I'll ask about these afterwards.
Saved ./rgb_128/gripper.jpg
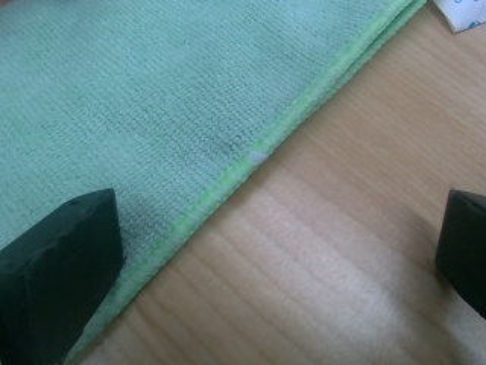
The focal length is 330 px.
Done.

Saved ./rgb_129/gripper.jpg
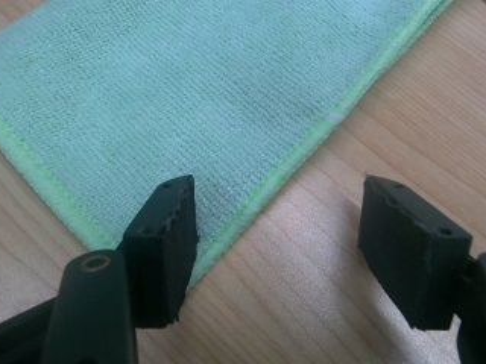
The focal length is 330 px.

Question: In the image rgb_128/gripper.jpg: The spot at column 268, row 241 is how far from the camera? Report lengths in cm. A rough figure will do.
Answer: 10 centimeters

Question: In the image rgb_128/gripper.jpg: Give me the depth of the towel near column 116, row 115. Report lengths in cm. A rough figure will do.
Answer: 10 centimeters

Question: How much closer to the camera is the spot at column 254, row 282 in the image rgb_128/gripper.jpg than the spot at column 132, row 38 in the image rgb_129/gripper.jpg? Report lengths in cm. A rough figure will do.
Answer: 4 centimeters

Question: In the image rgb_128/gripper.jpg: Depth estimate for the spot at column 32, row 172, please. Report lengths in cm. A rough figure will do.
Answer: 9 centimeters

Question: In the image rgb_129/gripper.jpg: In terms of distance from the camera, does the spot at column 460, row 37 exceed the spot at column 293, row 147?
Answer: yes

